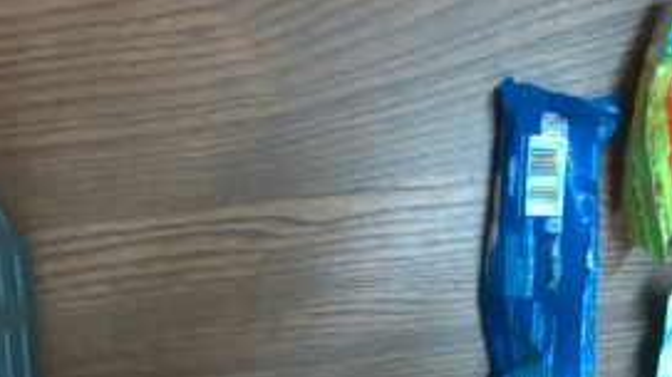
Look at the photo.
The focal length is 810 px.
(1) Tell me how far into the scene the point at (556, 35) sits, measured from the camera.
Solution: 38.9 cm
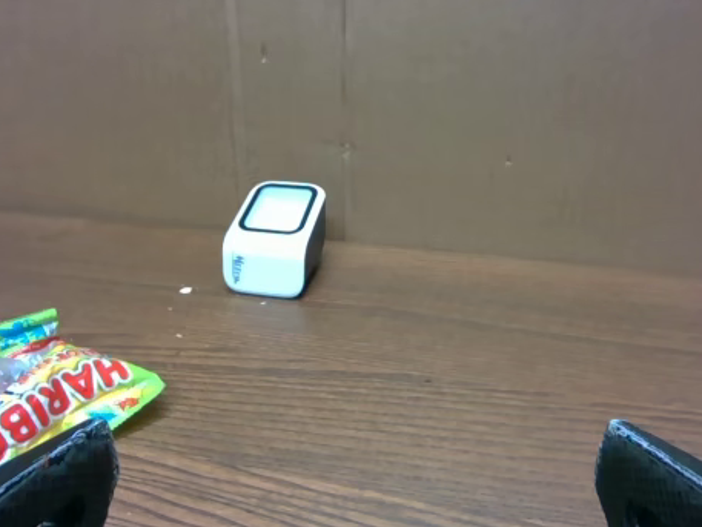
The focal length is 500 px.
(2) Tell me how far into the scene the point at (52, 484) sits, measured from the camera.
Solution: 7.7 cm
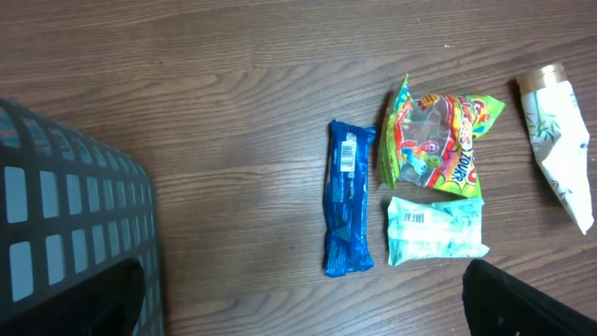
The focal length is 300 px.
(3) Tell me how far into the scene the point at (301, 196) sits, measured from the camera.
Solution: 38.5 cm
